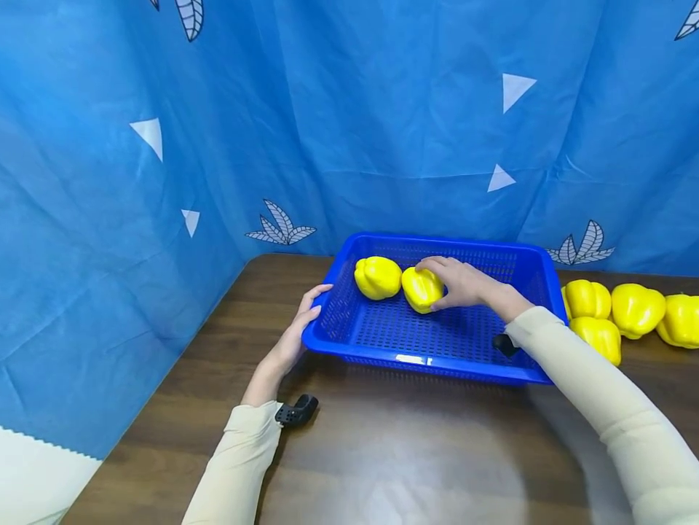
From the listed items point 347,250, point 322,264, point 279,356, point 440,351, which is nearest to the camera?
point 279,356

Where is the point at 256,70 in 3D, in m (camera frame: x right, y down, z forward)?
(-0.127, -0.294, 0.485)

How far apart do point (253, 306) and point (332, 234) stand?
0.22 metres

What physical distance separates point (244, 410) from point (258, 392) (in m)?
0.03

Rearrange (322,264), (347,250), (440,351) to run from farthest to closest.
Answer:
(322,264) → (347,250) → (440,351)

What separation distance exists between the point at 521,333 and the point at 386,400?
0.22 m

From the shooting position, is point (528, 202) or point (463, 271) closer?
point (463, 271)

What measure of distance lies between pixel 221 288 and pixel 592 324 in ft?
2.06

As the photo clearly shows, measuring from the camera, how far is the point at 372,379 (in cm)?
50.6

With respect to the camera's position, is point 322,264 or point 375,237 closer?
point 375,237

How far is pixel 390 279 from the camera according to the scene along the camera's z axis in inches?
22.19

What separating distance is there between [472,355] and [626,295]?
269mm

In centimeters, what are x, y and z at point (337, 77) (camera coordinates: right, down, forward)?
(-1.5, -27.2, 45.1)

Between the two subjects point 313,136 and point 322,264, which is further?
point 322,264

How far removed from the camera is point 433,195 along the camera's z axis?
0.56m

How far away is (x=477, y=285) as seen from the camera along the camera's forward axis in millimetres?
447

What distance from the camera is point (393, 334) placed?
0.55m

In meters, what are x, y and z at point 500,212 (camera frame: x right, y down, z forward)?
(0.269, -0.100, 0.570)

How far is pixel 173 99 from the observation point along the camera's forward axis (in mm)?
506

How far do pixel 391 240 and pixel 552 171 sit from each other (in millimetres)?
303

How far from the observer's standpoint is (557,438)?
39.6 centimetres

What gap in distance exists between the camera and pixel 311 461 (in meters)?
0.43

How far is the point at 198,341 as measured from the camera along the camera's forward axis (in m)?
0.61
